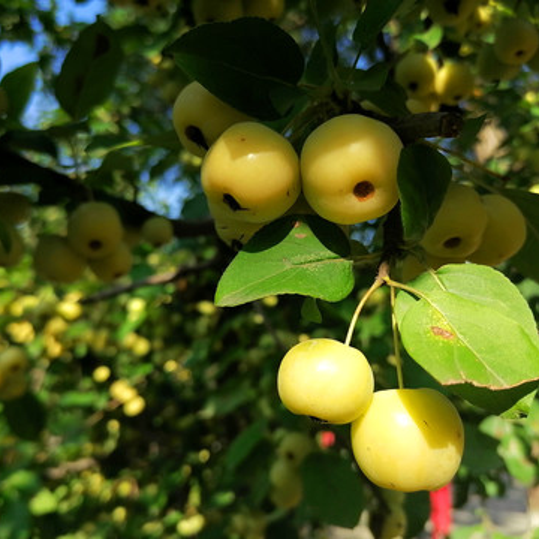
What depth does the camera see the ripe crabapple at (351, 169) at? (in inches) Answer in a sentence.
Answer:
Seen from the camera, the ripe crabapple at (351, 169) lies at a depth of 7 in.
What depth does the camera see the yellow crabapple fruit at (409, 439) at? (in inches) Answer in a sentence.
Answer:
Seen from the camera, the yellow crabapple fruit at (409, 439) lies at a depth of 7 in.
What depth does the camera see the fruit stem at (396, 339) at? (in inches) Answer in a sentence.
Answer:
Seen from the camera, the fruit stem at (396, 339) lies at a depth of 7 in.
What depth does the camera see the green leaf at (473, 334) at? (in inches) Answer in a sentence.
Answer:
Seen from the camera, the green leaf at (473, 334) lies at a depth of 7 in.
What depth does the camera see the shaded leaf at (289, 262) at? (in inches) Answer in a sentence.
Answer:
Seen from the camera, the shaded leaf at (289, 262) lies at a depth of 7 in.
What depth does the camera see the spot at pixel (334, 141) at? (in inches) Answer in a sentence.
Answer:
Seen from the camera, the spot at pixel (334, 141) lies at a depth of 7 in.
